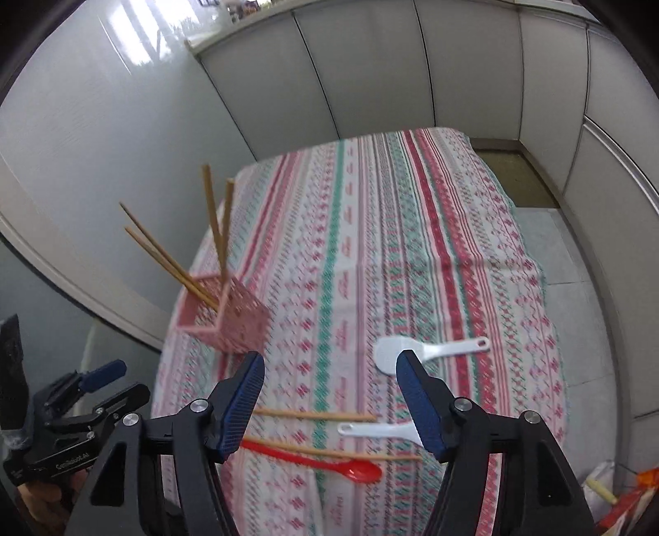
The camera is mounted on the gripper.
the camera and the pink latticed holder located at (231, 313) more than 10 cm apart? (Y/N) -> Y.
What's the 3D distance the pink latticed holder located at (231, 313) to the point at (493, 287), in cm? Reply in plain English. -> The distance separating the pink latticed holder located at (231, 313) and the point at (493, 287) is roughly 31.8 cm.
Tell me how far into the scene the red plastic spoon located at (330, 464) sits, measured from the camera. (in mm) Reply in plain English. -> The red plastic spoon located at (330, 464) is at a depth of 233 mm.
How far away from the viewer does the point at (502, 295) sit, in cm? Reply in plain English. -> In camera coordinates, the point at (502, 295) has a depth of 26.7 cm.
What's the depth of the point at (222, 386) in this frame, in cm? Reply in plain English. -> The point at (222, 386) has a depth from the camera of 8.7 cm.
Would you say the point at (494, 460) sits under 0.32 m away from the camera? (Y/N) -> Y.
